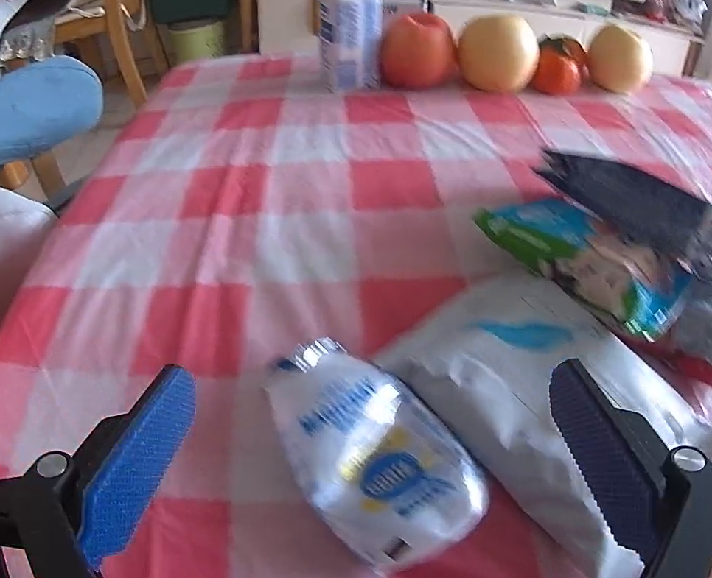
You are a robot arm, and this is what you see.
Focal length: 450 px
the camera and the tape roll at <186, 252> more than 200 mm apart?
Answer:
Can't see any tape roll
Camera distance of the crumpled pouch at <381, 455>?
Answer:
155 mm
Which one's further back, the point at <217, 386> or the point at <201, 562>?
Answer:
The point at <217, 386>
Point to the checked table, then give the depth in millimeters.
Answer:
<256, 212>, 274 mm
